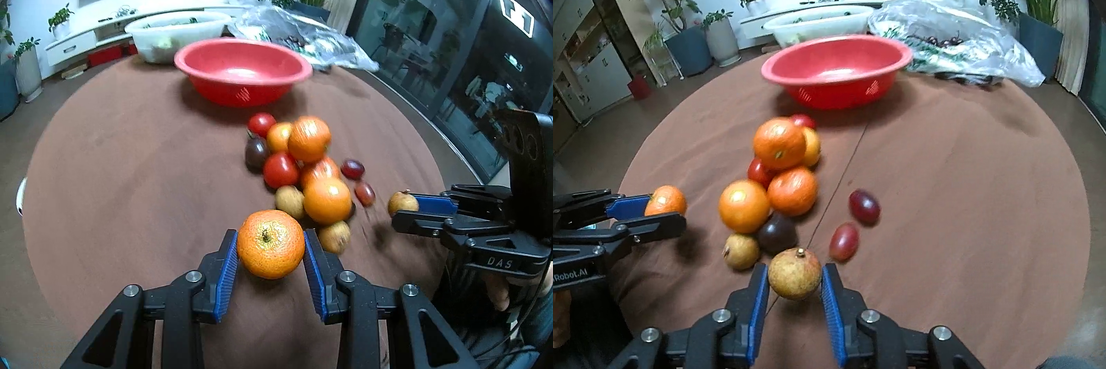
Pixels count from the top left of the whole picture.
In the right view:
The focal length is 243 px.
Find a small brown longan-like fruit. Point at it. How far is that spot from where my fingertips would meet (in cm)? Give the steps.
Where the fingertips would meet: at (796, 276), depth ≈ 12.9 cm
Small brown longan-like fruit: at (795, 273), depth ≈ 11.0 cm
Ahead = object depth - fingertip depth = 11.0 - 12.9 = -1.9 cm
Right of the fingertips ≈ -0.1 cm
Down from the fingertips ≈ -0.7 cm
Total distance = √(ahead² + right² + down²) = √((-1.9)² + (-0.1)² + (-0.7)²) = 2.0 cm
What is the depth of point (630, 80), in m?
2.433
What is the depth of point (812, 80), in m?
0.213
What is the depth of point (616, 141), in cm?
180.4
